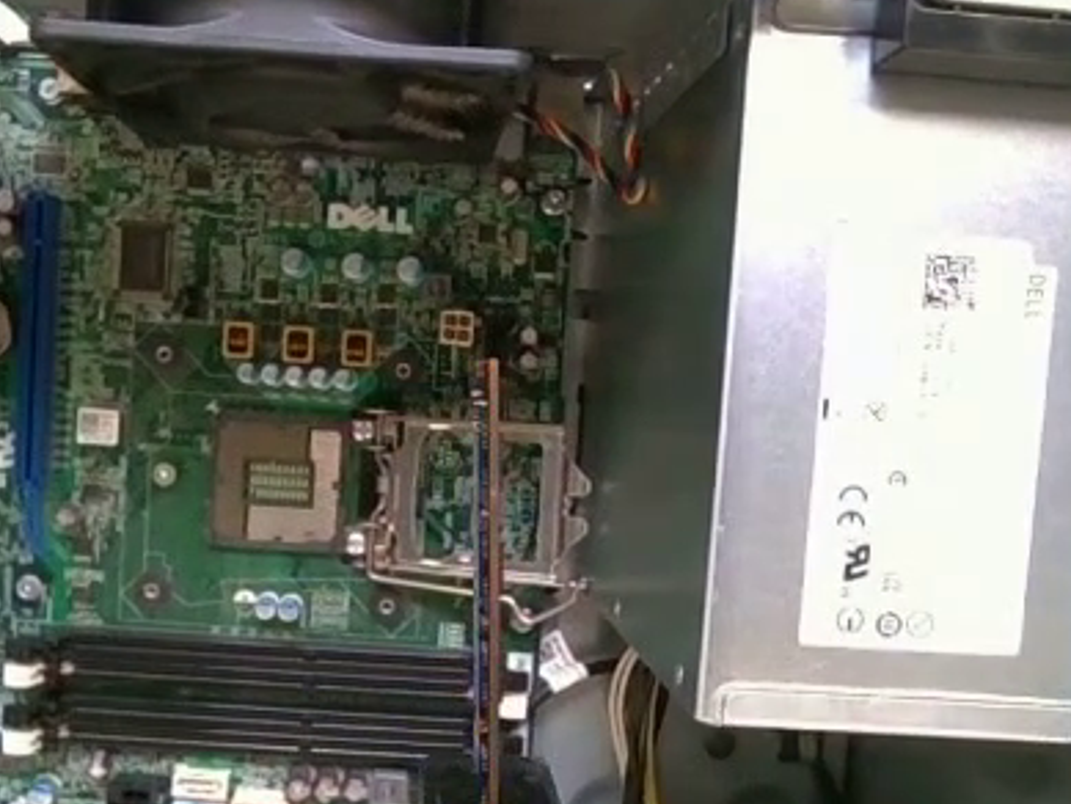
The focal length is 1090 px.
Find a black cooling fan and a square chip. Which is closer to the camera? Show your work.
Black cooling fan: at (246, 28), depth ≈ 19.6 cm
Square chip: at (276, 463), depth ≈ 34.3 cm
Comparison: 19.6 < 34.3
Closer: black cooling fan
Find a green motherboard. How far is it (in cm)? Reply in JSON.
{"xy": [166, 373], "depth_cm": 34.1}
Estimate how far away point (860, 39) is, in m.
0.20
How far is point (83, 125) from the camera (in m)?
0.34
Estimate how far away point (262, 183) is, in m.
0.34
